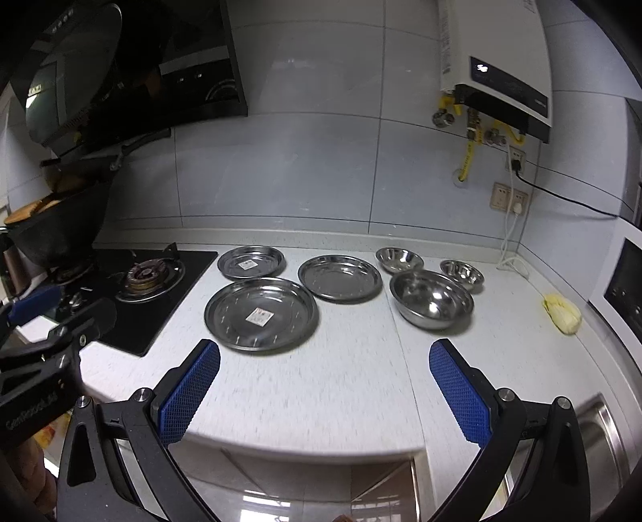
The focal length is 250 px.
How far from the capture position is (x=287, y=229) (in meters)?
0.71

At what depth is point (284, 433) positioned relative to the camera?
0.26m

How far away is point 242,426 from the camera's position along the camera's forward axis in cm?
26.1

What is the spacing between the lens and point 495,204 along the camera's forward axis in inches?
25.22

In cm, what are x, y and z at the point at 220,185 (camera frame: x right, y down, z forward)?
(-29.5, -24.8, 65.0)

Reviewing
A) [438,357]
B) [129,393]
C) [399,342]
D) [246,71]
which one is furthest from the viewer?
[246,71]

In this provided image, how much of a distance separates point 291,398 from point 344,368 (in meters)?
0.10

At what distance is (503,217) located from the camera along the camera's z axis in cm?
66.1

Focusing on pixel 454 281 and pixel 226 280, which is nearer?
pixel 454 281

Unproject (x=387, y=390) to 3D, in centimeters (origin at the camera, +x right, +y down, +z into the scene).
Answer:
(9.5, 17.4, 32.4)

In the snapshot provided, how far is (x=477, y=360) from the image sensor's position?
0.36 meters

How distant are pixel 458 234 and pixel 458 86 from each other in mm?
457

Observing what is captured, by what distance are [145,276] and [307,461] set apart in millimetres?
539

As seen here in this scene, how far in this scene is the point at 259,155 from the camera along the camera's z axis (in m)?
0.61

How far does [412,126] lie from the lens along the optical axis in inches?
21.79

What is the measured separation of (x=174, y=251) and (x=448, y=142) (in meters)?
0.81

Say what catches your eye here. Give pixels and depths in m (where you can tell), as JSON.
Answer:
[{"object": "large plate", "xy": [261, 314], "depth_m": 0.461}, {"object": "white counter", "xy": [321, 393], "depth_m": 0.318}, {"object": "yellow cloth", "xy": [561, 313]}, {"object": "big bowl", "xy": [431, 299], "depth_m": 0.505}, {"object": "small plate", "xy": [250, 263], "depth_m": 0.632}, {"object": "stove", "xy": [136, 289], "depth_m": 0.471}]

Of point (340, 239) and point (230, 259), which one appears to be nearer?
point (230, 259)
